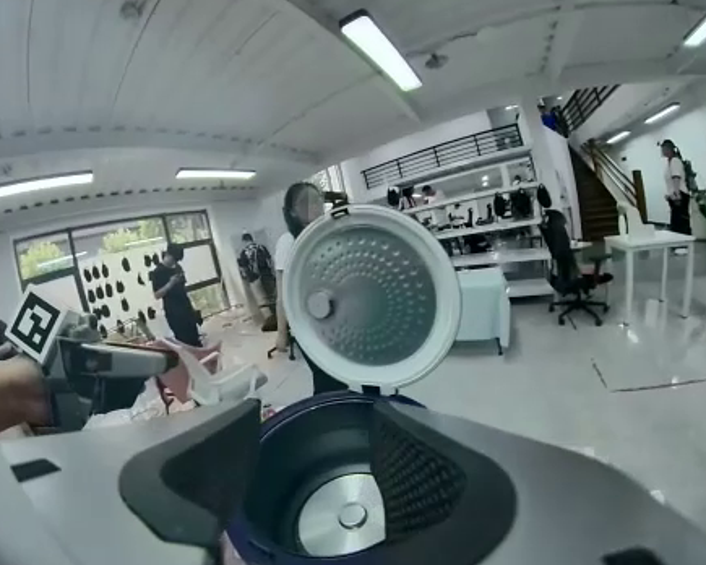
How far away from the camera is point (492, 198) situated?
294.0 centimetres

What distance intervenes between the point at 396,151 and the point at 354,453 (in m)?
5.00

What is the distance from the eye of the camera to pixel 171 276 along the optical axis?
2400mm

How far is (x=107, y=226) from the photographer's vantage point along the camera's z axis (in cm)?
285.2

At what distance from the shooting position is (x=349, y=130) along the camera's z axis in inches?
134.52

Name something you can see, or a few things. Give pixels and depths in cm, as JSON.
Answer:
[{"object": "cooker", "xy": [338, 440], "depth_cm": 33.6}]

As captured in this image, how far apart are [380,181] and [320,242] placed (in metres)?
4.83

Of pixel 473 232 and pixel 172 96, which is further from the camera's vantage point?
pixel 473 232

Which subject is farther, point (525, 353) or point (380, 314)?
point (525, 353)

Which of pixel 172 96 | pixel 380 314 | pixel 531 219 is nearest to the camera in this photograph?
pixel 380 314

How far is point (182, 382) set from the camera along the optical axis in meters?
1.56

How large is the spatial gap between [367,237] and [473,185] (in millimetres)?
3625

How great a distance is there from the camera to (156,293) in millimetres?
2334

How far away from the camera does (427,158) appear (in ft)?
13.94

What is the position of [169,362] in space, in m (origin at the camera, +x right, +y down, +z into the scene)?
(-0.205, 0.092, 0.224)

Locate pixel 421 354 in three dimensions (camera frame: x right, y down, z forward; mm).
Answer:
(95, 99, 329)

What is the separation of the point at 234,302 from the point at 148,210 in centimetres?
240.8

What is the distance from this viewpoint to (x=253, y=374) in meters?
1.55
